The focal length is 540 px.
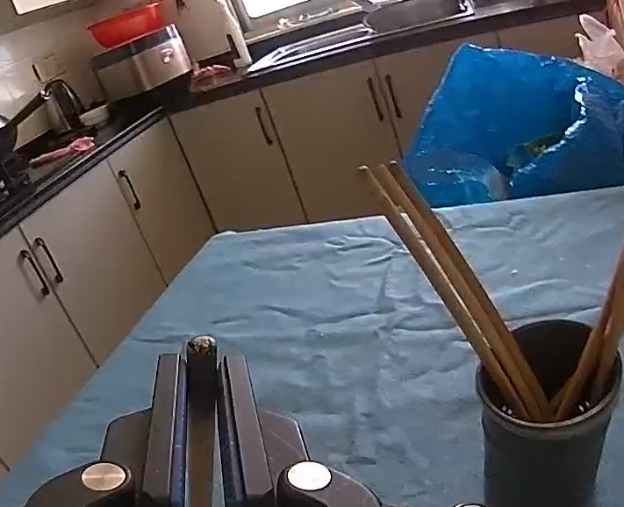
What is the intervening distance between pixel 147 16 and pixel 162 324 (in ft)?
5.642

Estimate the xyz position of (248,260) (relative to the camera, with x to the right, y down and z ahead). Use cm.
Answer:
(-8.0, 0.8, 68.0)

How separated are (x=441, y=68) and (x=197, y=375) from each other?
58.04 inches

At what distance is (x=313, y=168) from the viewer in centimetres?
170.9

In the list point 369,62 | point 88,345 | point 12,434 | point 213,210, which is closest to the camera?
point 12,434

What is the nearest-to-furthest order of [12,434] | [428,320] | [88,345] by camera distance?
[428,320]
[12,434]
[88,345]

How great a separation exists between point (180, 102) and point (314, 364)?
56.93 inches

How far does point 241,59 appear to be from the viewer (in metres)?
1.858

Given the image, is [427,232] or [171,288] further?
[171,288]

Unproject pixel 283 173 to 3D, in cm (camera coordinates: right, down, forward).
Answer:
(-8.9, -26.0, 174.5)

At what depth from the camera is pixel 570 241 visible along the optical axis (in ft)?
1.675

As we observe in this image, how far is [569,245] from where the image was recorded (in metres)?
0.506

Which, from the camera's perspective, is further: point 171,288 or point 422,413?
point 171,288

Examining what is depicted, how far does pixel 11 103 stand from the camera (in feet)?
5.640

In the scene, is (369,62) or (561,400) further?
(369,62)

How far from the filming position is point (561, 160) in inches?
24.71

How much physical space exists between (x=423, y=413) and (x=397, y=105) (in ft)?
4.158

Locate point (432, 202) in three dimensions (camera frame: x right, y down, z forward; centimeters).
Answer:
(18.7, -7.6, 81.6)

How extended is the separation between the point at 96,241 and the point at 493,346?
1.291 m

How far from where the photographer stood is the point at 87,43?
2.093 metres

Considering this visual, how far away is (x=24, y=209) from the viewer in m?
1.145

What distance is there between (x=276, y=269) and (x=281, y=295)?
5.8cm

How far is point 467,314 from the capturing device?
27.2 centimetres
